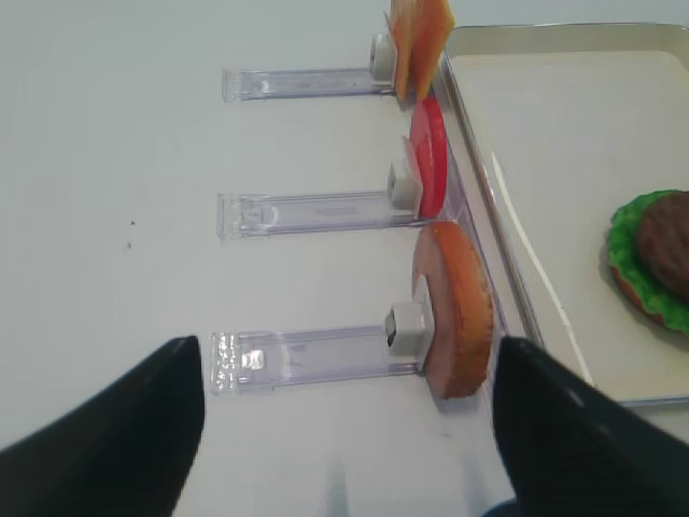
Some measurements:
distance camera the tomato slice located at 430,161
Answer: About 34.7 cm.
